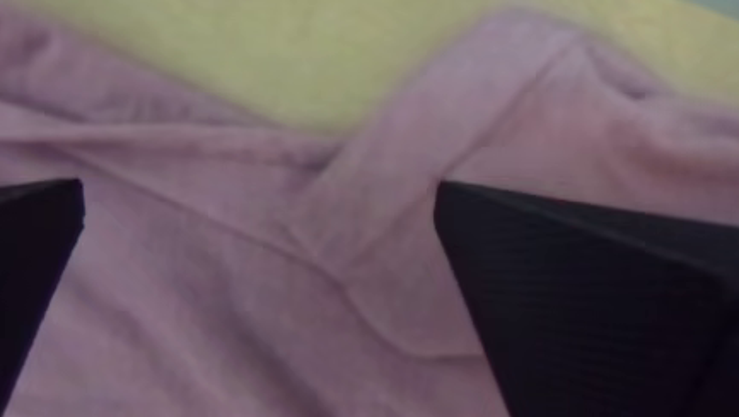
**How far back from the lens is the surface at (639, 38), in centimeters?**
19.7

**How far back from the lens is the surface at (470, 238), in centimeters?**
9.9

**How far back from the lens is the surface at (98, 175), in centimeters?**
17.4

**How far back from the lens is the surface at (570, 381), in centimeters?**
7.6

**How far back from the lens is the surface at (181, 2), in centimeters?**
18.8

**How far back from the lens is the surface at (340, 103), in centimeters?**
18.5

